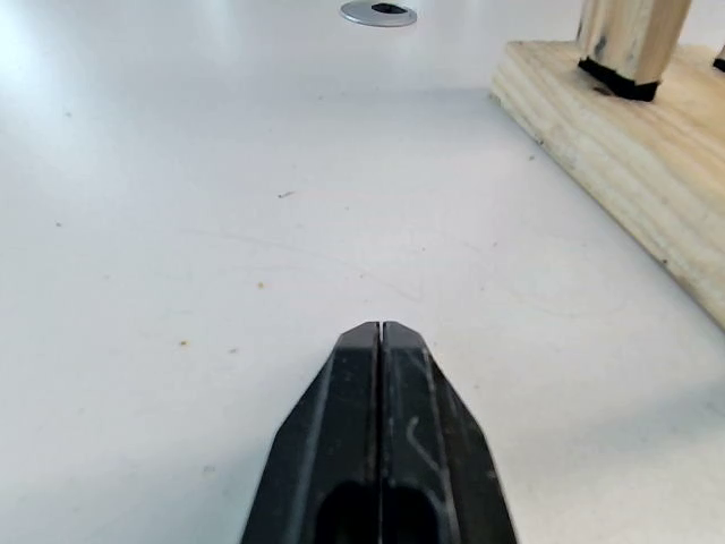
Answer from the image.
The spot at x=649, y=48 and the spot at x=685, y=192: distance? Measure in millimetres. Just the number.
66

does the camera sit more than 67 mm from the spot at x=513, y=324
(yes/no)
yes

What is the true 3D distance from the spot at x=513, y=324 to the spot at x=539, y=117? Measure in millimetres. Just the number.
123

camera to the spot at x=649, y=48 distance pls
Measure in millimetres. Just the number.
134

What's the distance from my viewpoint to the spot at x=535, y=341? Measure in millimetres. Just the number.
106

